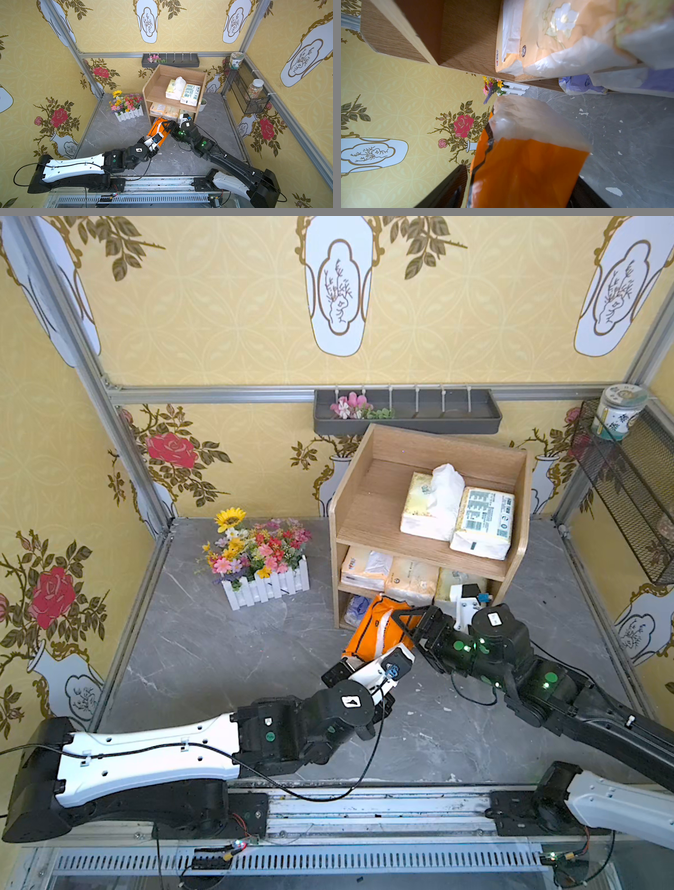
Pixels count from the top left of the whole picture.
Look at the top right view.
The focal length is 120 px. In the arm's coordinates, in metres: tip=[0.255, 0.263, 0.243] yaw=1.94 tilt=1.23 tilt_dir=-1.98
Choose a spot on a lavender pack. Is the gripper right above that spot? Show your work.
Lavender pack: at (580, 84)
Going straight down, the gripper lands at: (637, 155)
Error right in the picture ≈ -0.040 m
Error up in the picture ≈ 0.122 m
Picture right, in the arm's axes = (cos(yaw), sin(yaw)) = (cos(1.94), sin(1.94)) = (-0.361, 0.933)
Picture up, in the arm's axes = (-sin(yaw), cos(yaw)) = (-0.933, -0.361)
Move = error right * picture right + error up * picture up = -0.040 * (-0.361, 0.933) + 0.122 * (-0.933, -0.361) = (-0.099, -0.081) m
Goal = tip + move = (0.255, 0.263) + (-0.099, -0.081) = (0.156, 0.182) m
Length of the move = sqrt((-0.099)^2 + (-0.081)^2) = 0.128 m
Lined up (within 0.02 m)? 0.128 >= 0.02, so no
